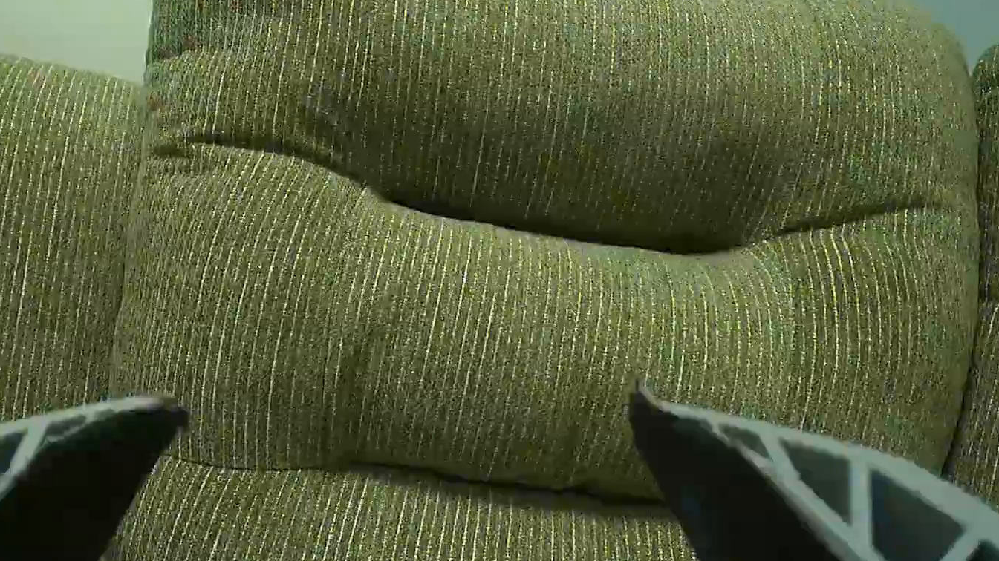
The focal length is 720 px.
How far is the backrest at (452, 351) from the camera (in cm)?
53.7
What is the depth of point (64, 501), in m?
0.09
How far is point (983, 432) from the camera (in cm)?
47.8
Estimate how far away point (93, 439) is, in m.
0.09
